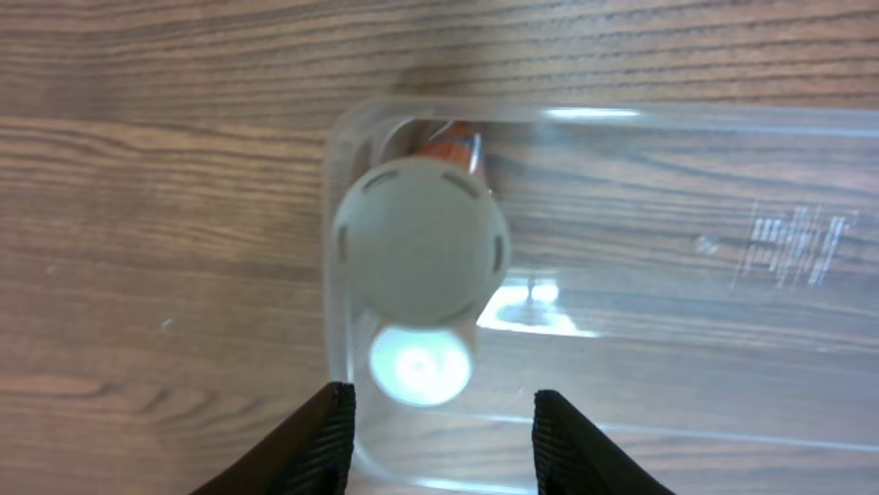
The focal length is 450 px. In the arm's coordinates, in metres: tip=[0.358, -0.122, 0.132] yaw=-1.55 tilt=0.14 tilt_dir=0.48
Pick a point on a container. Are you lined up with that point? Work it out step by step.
Container: at (681, 308)
Spot straight below the gripper: (443, 349)
Offset right in the picture ≈ 0.118 m
Offset up in the picture ≈ -0.040 m (measured parallel to the ground, though from here the point appears above the landing spot)
Picture right, in the arm's axes = (cos(yaw), sin(yaw)) = (cos(-1.55), sin(-1.55)) = (0.021, -1.000)
Picture up, in the arm's axes = (-sin(yaw), cos(yaw)) = (1.000, 0.021)
Move = offset right * picture right + offset up * picture up = 0.118 * (0.021, -1.000) + (-0.040) * (1.000, 0.021) = (-0.038, -0.119) m
New position = tip + move = (0.358, -0.122) + (-0.038, -0.119) = (0.320, -0.241) m
Length of the move = sqrt((-0.038)^2 + (-0.119)^2) = 0.125 m
Lined up (within 0.02 m)? 0.125 >= 0.02, so no
